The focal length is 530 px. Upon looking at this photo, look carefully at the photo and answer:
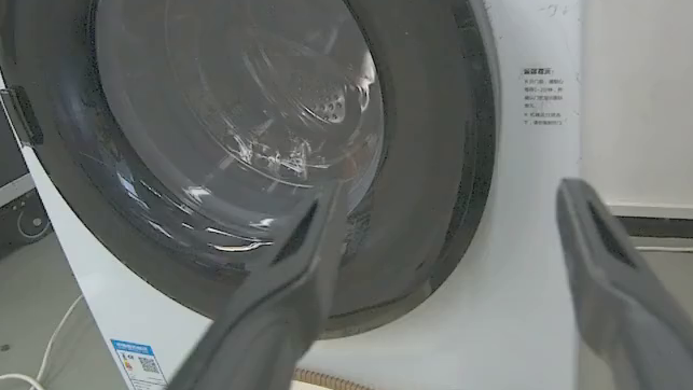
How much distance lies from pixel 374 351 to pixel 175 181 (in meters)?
0.283

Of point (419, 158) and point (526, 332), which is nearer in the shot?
point (419, 158)

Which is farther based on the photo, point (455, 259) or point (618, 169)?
point (618, 169)

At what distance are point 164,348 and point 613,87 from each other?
79.7 cm

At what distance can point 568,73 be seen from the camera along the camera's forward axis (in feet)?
1.196

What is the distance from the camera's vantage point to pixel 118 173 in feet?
1.920

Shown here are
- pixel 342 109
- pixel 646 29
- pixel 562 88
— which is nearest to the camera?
pixel 562 88

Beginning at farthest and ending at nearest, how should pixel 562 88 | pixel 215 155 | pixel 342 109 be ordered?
pixel 215 155, pixel 342 109, pixel 562 88

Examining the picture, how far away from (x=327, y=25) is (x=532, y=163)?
0.674ft

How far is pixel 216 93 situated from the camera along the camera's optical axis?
1.789 ft

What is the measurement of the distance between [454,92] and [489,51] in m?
0.038

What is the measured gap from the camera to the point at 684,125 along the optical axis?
82.4 cm

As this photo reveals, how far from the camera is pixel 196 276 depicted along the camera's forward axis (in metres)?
0.577

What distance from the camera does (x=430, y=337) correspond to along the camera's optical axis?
544 millimetres

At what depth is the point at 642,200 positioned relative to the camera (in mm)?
920

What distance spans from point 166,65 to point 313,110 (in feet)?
0.522

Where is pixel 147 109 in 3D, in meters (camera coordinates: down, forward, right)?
(-0.090, 0.586, -0.205)

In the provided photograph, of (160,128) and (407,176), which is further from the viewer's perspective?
(160,128)

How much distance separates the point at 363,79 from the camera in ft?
1.498

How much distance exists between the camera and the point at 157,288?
0.615 meters

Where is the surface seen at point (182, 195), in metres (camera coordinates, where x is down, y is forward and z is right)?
(0.000, 0.603, -0.173)

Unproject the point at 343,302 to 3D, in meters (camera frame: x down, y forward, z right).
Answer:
(0.099, 0.501, -0.002)

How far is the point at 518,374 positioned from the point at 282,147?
0.331 meters
